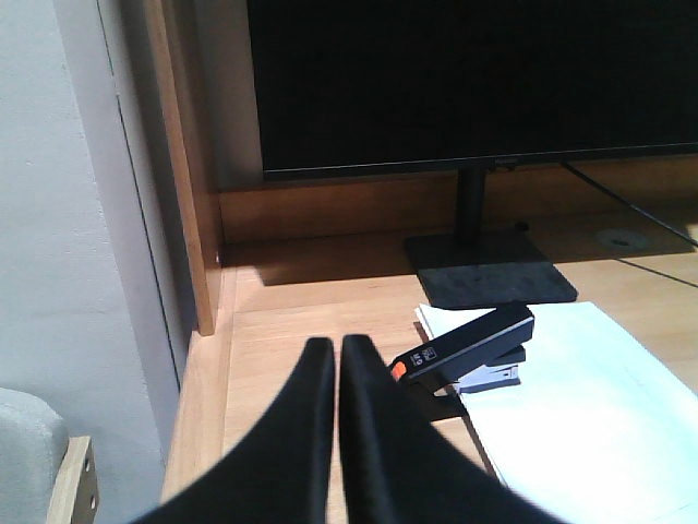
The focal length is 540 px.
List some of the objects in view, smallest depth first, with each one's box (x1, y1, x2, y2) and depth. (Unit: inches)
white paper sheet: [418, 302, 698, 524]; 17.6 in
black stapler: [389, 303, 534, 421]; 18.0 in
gray chair: [0, 389, 98, 524]; 20.3 in
black computer monitor: [248, 0, 698, 308]; 21.2 in

